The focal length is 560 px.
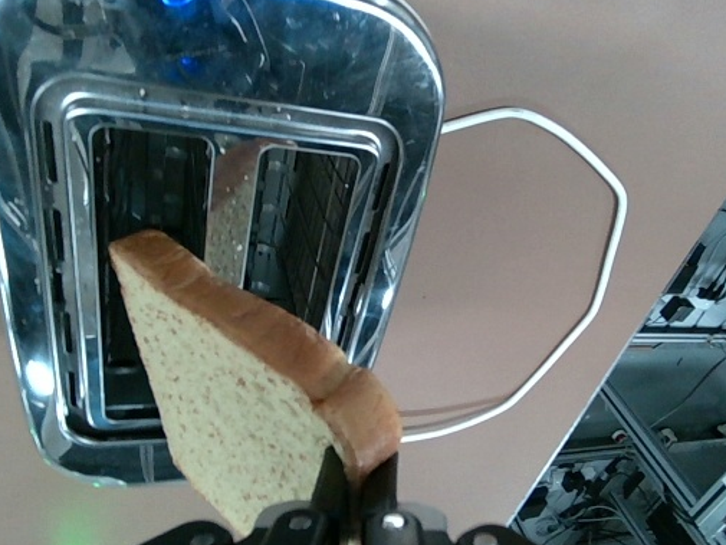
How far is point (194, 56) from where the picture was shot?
0.17 metres

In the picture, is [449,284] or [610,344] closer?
[449,284]

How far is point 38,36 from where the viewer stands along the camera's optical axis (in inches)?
6.29

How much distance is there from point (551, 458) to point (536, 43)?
0.56m

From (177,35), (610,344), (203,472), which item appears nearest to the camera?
(177,35)

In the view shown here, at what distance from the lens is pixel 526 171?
45.0 cm

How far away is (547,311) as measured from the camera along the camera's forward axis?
55.7 cm

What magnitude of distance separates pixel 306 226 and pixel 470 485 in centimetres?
57.8

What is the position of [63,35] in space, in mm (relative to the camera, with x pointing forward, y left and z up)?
(161, 83, 66)

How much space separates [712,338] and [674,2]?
1.90 m

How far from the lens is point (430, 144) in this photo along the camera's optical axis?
209 mm

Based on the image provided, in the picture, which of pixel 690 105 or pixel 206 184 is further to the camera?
pixel 690 105

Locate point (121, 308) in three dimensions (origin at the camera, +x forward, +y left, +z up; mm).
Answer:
(225, 95, -14)

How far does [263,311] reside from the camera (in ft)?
0.53

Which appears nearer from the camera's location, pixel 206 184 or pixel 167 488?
pixel 206 184

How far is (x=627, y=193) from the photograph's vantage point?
0.49m

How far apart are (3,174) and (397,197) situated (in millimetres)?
131

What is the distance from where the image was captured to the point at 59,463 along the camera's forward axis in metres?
0.26

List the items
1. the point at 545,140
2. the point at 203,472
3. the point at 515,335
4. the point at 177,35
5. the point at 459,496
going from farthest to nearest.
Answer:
the point at 459,496 → the point at 515,335 → the point at 545,140 → the point at 203,472 → the point at 177,35

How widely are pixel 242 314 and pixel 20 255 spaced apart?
0.298ft

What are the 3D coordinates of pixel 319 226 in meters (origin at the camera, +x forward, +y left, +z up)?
(0.252, 0.019, 0.021)

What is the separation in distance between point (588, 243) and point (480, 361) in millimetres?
164

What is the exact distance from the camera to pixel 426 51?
18.9 centimetres
